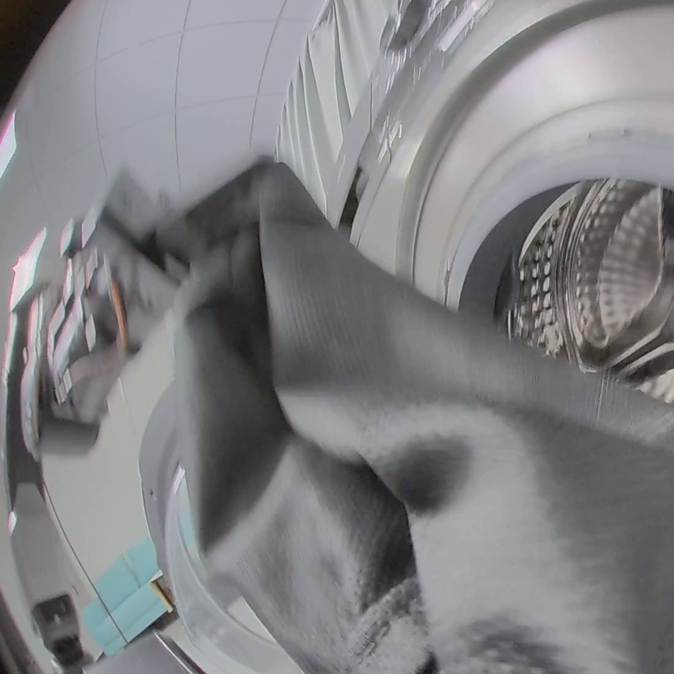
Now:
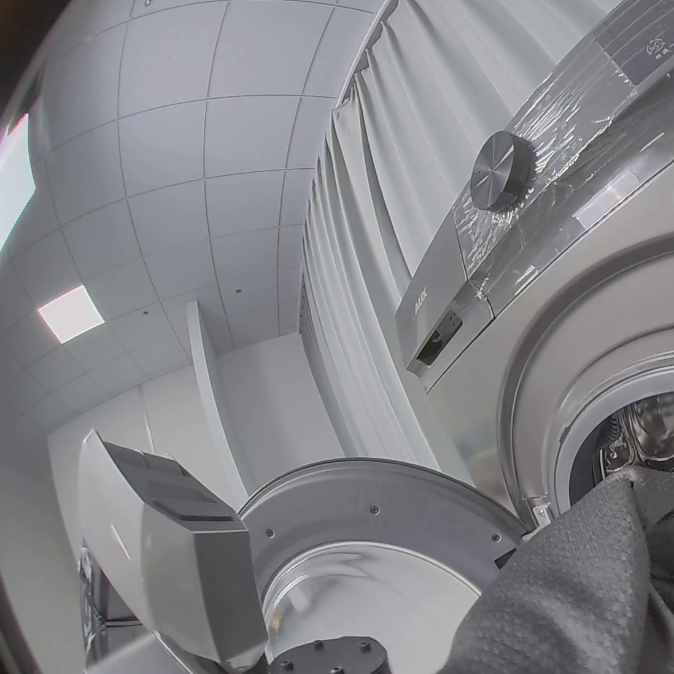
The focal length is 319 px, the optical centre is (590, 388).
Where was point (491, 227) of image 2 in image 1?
[392, 71]
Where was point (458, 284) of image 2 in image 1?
[365, 136]
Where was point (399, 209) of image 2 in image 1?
hidden
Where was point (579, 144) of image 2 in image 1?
out of view
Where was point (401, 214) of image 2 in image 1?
hidden
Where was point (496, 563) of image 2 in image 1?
hidden
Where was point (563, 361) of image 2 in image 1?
[449, 190]
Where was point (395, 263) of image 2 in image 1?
hidden
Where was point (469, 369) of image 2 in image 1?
[376, 225]
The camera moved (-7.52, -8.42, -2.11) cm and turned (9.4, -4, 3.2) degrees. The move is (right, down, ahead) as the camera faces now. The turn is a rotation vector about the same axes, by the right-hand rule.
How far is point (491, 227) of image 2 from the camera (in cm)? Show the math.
Match in image 1: (392, 71)
Lens distortion: too large to triangulate
Depth ≈ 22.1 cm
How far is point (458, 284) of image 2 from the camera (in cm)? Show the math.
Match in image 1: (365, 136)
Lens distortion: too large to triangulate
Depth ≈ 26.2 cm
